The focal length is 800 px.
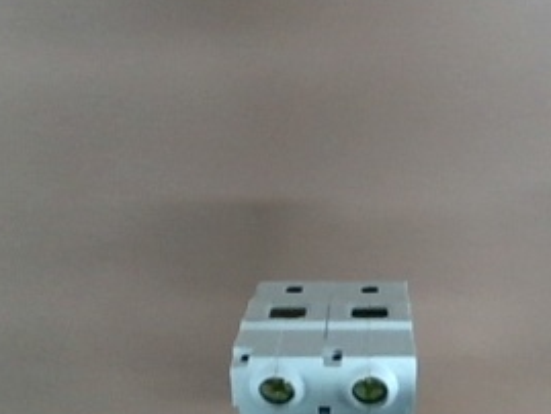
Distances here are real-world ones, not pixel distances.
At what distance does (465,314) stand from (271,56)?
11.8cm

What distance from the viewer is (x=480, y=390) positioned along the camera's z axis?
0.987ft

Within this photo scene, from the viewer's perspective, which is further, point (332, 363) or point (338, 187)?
point (338, 187)

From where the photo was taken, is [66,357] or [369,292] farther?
[66,357]

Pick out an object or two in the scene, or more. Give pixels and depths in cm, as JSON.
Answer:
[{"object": "circuit breaker", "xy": [324, 384], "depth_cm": 15.6}]

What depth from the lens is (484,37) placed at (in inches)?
10.02

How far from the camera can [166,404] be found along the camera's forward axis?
326mm

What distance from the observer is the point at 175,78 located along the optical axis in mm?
278

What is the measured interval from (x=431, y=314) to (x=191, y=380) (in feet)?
0.322

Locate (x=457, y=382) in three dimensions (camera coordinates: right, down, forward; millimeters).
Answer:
(70, 67, 301)

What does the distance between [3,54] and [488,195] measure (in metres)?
0.176

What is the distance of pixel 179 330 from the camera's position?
0.313 meters

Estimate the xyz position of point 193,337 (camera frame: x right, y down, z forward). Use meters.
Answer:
(-0.030, 0.050, 0.313)

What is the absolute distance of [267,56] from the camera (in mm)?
269

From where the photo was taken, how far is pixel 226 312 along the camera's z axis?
30.7 centimetres

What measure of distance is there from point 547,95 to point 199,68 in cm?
11.9

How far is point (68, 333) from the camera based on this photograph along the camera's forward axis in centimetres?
32.2
